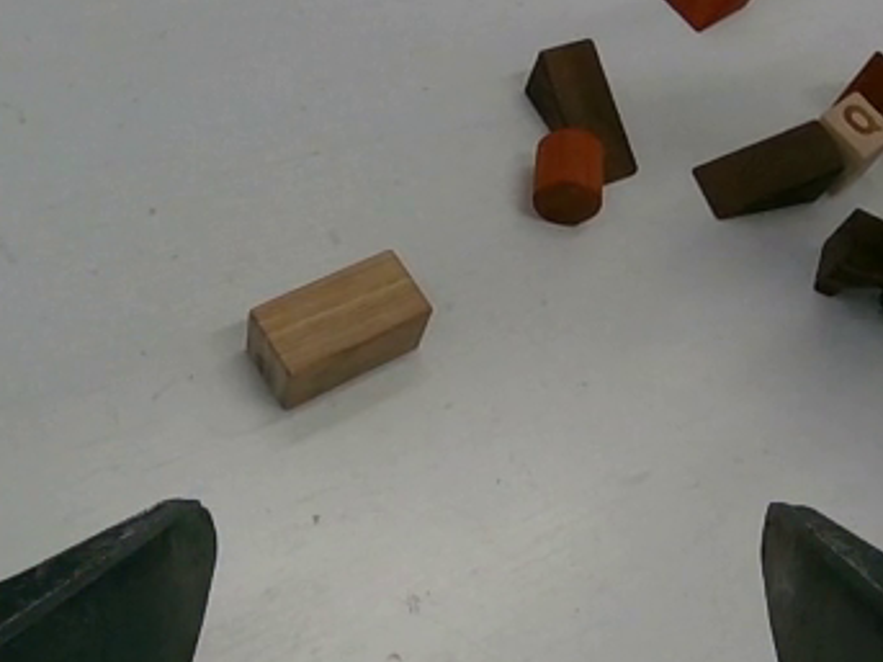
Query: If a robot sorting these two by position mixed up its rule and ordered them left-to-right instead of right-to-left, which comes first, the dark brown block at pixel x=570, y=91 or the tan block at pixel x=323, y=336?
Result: the tan block
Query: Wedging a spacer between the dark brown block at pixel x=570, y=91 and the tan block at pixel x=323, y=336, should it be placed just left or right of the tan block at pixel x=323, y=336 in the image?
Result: right
